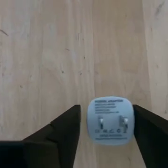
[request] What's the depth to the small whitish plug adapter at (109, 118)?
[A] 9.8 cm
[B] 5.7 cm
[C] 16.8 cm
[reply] [A]
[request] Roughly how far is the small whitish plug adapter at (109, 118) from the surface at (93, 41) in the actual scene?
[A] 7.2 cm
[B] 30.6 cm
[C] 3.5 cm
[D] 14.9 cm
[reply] [A]
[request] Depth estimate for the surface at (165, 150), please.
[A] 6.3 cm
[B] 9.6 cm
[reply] [A]
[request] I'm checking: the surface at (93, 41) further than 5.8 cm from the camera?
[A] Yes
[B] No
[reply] [A]
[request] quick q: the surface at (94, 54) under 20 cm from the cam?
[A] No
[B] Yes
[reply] [B]
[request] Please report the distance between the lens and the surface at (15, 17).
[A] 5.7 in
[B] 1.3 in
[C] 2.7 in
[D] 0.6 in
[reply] [A]
